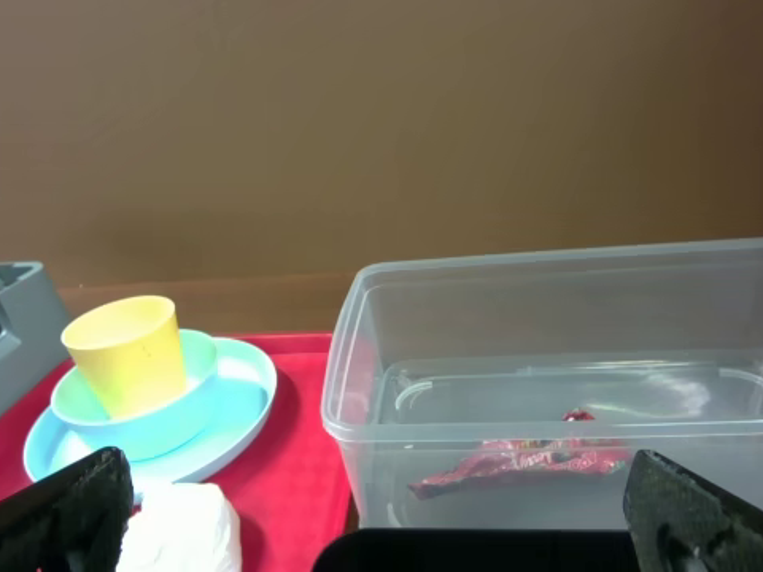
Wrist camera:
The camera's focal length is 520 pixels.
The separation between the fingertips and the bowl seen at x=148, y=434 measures 29.3 cm.
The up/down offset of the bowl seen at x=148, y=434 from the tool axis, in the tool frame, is 15.9 cm down.
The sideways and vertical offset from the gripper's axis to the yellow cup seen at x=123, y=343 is 16.8 cm to the left and 10.4 cm down.
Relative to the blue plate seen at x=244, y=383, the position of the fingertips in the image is lower.
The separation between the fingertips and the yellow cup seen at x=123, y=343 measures 29.2 cm.
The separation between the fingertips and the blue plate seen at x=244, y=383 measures 34.2 cm.
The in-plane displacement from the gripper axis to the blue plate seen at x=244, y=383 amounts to 11.0 cm to the left and 17.5 cm down.
